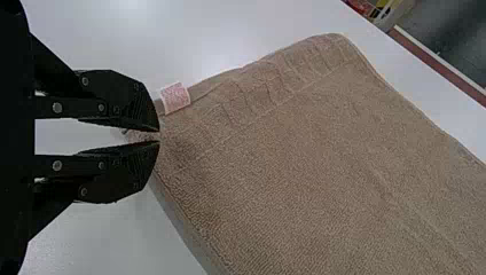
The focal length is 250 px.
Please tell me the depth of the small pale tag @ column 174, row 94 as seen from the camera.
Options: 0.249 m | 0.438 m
0.249 m
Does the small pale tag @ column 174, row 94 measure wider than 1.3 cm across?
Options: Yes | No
Yes
